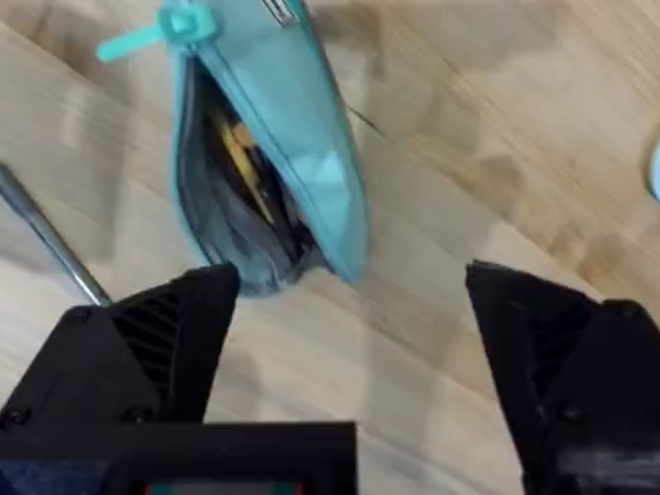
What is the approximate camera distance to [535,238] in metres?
0.393

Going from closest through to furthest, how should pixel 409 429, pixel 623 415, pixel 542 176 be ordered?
pixel 623 415, pixel 542 176, pixel 409 429

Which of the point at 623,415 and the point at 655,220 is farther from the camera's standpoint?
the point at 655,220

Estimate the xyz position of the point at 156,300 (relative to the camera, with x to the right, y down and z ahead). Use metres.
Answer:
(-0.056, 0.017, 0.165)

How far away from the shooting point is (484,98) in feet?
1.163

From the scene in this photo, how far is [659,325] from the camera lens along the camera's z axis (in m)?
0.422

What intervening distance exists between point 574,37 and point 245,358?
1.158ft

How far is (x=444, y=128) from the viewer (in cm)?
36.2

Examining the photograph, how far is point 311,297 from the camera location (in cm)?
41.3

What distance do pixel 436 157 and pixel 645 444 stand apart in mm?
287

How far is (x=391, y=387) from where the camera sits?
0.445 metres

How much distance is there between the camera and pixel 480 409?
45.5cm

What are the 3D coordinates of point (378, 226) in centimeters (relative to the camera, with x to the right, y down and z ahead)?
(3.8, -1.7, 39.0)

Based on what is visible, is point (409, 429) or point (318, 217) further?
point (409, 429)

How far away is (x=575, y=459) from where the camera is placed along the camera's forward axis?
0.348ft

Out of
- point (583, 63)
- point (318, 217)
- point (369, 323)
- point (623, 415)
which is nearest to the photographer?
point (623, 415)

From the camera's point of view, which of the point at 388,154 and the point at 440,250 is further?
the point at 440,250

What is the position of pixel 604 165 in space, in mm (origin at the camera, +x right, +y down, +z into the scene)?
(207, -62, 372)

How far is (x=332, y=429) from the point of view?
10.4cm

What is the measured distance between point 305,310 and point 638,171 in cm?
28.1

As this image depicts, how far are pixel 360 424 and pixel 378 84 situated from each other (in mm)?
297

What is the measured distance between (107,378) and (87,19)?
0.980 ft

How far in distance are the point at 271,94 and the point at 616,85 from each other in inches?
9.82
